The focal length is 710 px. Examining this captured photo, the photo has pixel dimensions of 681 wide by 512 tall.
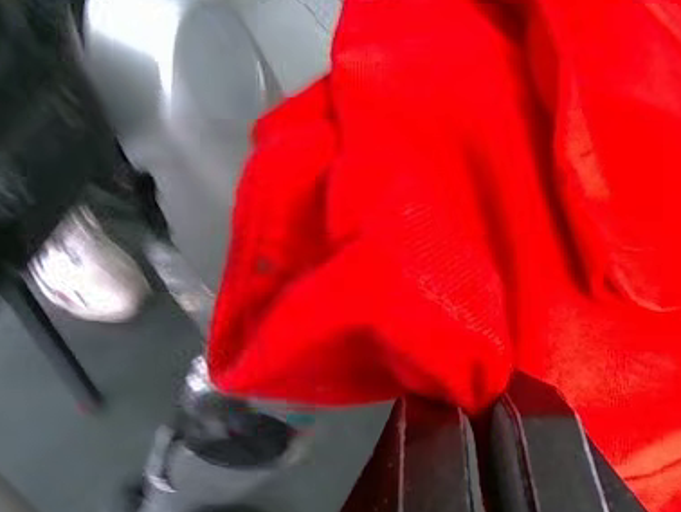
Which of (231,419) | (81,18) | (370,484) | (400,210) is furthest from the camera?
(231,419)

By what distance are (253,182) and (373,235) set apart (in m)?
0.035

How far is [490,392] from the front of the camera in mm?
79

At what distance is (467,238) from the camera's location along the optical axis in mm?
99

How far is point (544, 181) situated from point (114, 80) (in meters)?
0.233

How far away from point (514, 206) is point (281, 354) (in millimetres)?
47

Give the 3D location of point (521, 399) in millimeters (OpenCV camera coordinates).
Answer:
(20, 16, 77)

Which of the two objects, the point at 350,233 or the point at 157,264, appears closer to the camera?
the point at 350,233

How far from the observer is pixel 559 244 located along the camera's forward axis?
0.115 meters

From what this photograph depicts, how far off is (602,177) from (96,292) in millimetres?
893

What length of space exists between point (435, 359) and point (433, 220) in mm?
25

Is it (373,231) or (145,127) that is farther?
(145,127)

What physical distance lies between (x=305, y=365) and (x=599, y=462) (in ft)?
0.123

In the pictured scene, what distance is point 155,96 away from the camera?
0.308 m

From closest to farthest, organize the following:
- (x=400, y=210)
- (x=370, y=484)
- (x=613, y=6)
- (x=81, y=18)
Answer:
(x=370, y=484) → (x=400, y=210) → (x=613, y=6) → (x=81, y=18)

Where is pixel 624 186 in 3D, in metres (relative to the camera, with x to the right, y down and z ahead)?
(0.050, -0.012, 0.121)

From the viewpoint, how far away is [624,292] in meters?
0.111

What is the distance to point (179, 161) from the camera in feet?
1.091

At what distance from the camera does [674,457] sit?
0.363ft

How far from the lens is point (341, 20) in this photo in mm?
140

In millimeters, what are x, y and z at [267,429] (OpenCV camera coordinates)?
(-57, 137, 556)

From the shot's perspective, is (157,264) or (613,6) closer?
(613,6)

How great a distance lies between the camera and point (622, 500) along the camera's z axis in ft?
0.210
